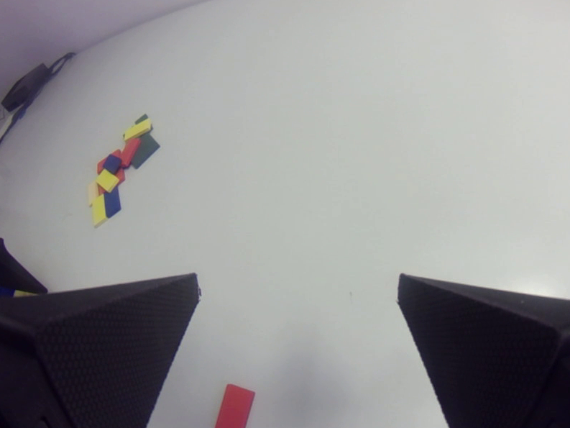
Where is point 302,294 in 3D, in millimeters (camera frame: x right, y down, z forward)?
(13, 61, 243)

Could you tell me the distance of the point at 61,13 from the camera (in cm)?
67.1

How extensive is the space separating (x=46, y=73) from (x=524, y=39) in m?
1.223

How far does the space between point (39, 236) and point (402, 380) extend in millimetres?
496

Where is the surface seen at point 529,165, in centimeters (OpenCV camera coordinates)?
(21.4, -4.1, 22.8)

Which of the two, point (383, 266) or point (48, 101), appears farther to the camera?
point (48, 101)

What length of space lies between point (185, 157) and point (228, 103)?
0.088 metres

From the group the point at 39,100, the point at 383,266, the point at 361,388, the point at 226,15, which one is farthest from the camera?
the point at 39,100

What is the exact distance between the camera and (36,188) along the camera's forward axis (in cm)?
46.6

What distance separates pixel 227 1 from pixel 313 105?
43.5cm

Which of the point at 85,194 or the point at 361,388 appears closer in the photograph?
the point at 361,388

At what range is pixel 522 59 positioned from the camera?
0.933 feet

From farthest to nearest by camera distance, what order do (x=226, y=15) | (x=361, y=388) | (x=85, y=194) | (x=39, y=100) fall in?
1. (x=39, y=100)
2. (x=226, y=15)
3. (x=85, y=194)
4. (x=361, y=388)

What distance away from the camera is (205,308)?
0.858ft

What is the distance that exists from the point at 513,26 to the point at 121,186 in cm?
56.5

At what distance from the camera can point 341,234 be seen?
25.7cm

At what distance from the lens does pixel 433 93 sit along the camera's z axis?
0.976 ft

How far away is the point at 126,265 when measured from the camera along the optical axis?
1.019ft

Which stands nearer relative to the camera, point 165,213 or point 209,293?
point 209,293

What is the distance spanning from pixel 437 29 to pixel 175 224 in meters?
0.398

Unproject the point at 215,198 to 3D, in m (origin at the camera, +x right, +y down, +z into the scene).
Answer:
(-0.067, -0.014, 0.314)

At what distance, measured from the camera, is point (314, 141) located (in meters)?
0.312

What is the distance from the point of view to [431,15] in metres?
0.367
